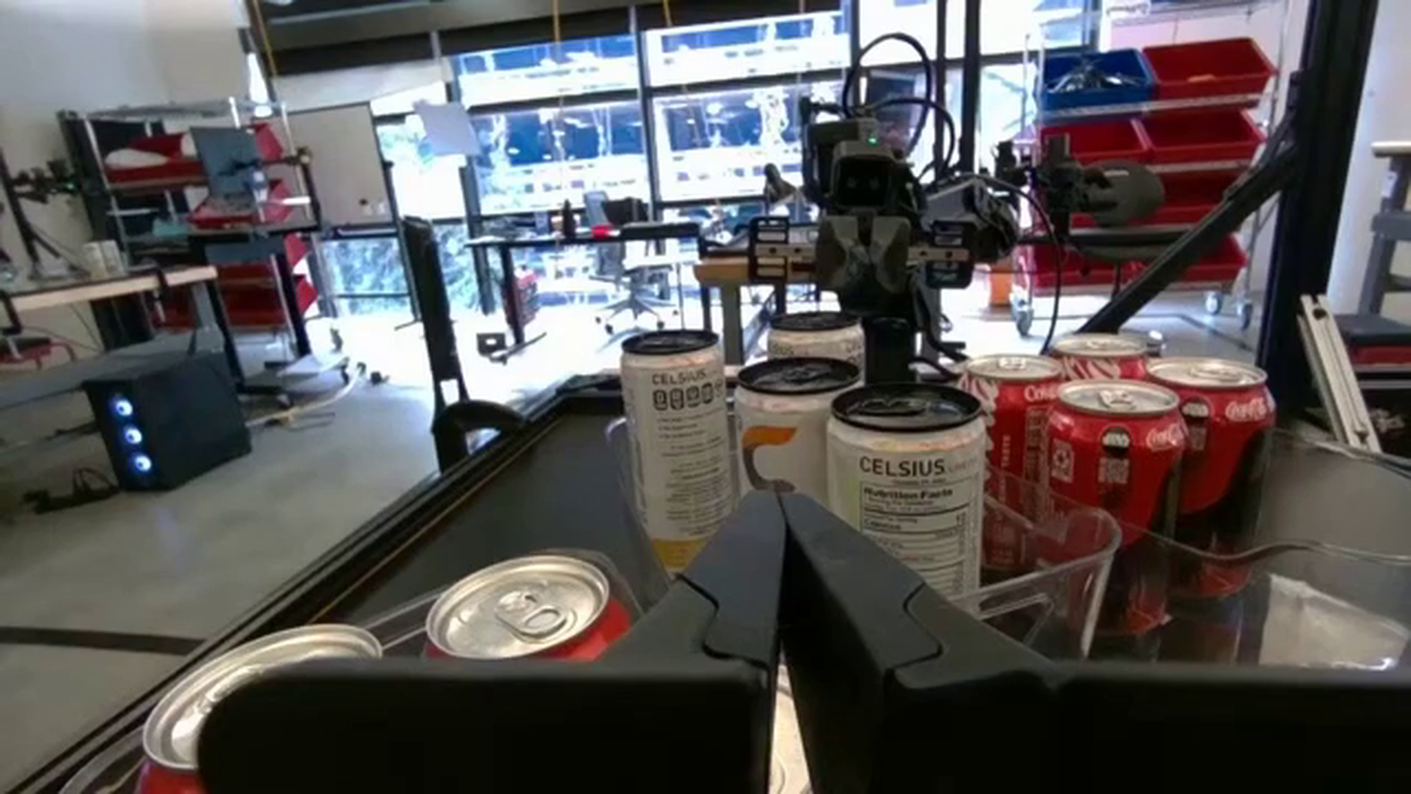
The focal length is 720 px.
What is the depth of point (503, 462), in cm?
69.5
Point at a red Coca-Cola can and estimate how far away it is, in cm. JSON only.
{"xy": [1099, 356], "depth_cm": 42.9}
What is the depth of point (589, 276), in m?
4.01
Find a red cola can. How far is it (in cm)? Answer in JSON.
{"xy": [1114, 444], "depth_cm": 35.2}
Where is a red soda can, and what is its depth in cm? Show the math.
Pixel: (532, 607)
Edge pixels: (433, 606), (625, 609)
Apparent span = √((625 − 433)² + (609 − 606)²) = 192 px
Real span ≈ 6.5 cm
Distance = focal length × real span ÷ apparent span = 720 × 6.5 ÷ 192 = 24.4 cm
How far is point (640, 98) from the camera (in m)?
4.15
